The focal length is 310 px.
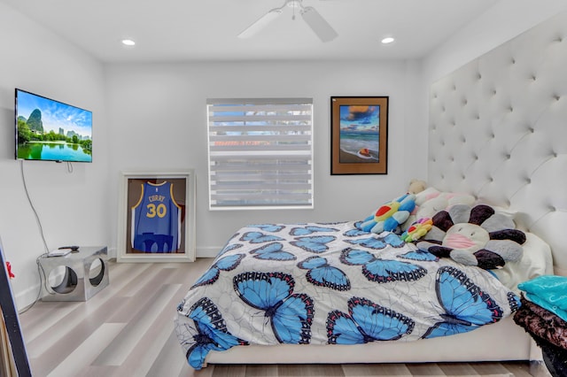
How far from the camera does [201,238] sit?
3.80m

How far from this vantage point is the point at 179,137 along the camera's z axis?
147 inches

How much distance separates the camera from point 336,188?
12.3 feet

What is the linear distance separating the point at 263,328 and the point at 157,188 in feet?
8.64

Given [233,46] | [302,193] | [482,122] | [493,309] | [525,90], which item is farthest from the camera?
[302,193]

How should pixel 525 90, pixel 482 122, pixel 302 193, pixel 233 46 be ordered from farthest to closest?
1. pixel 302 193
2. pixel 233 46
3. pixel 482 122
4. pixel 525 90

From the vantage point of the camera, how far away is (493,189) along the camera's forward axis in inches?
89.0

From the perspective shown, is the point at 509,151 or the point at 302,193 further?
the point at 302,193

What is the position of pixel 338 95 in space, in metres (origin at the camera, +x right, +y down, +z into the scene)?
(0.65, -1.11, 3.65)

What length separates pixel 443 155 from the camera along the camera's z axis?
2.98 metres

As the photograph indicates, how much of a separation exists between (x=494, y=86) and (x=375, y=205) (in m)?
1.84

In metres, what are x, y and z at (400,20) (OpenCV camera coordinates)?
(1.01, -1.45, 2.66)

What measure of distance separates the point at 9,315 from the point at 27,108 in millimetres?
2034

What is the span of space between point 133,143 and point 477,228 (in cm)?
363

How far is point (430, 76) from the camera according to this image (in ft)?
11.0

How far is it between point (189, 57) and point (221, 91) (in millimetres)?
505

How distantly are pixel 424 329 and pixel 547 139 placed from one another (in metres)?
1.35

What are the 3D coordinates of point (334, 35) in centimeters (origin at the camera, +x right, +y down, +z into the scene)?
(36, -108, 218)

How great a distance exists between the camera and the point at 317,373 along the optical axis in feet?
5.52

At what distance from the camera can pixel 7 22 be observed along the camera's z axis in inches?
94.1

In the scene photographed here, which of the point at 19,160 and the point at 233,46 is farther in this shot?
the point at 233,46

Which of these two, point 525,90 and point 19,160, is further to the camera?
point 19,160

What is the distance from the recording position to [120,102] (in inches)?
146
